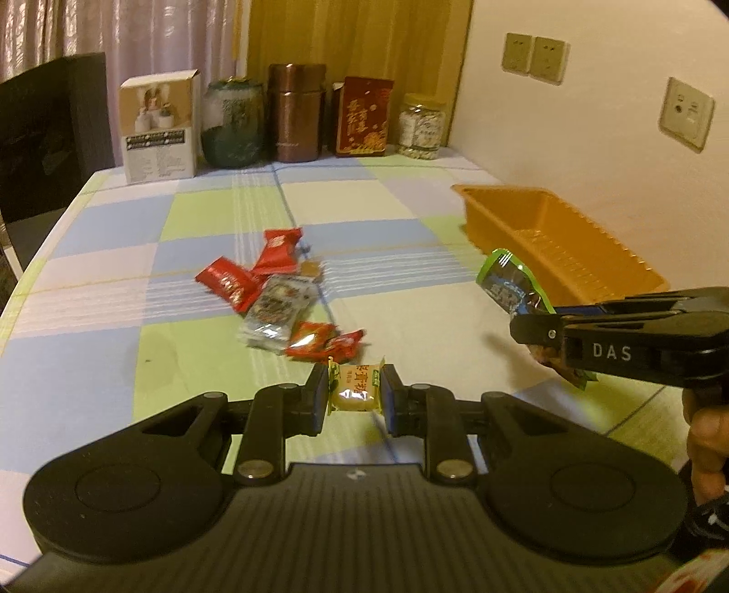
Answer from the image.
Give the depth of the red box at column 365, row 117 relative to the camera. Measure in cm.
That's 60.3 centimeters.
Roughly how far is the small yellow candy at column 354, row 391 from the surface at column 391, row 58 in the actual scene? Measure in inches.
Close to 28.7 inches.
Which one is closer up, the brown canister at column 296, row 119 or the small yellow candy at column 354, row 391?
the small yellow candy
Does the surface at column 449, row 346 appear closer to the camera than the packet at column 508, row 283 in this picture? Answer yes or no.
no
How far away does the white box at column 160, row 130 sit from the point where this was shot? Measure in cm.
Somewhere near 45.1 centimeters.
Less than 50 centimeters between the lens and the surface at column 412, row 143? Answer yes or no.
no
